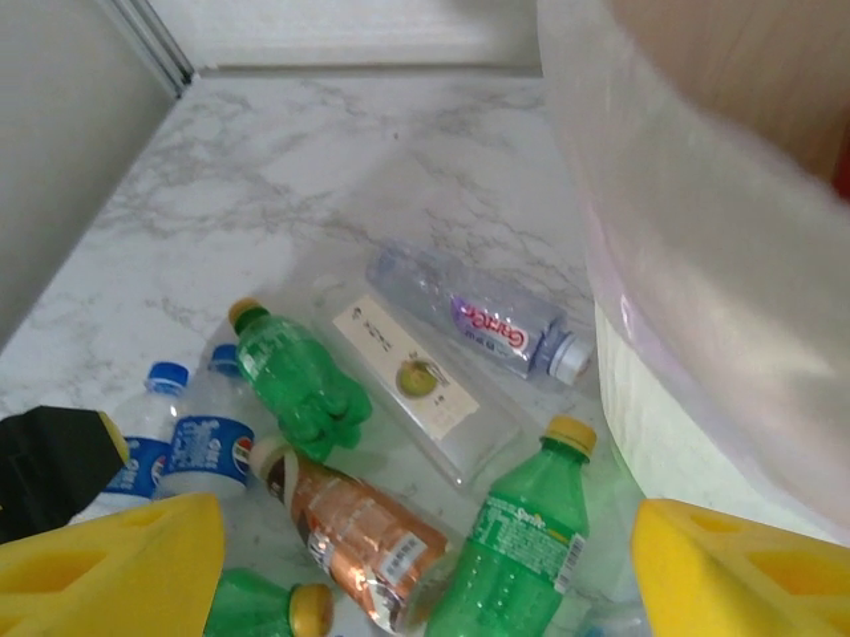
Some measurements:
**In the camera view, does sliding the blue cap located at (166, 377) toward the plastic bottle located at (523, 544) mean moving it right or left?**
Right.

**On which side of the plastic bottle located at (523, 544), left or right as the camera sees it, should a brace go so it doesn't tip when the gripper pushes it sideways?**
Right.

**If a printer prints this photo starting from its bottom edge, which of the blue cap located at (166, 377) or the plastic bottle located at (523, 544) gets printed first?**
The plastic bottle.

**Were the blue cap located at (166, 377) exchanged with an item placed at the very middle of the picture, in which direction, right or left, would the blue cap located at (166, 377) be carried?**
Right.

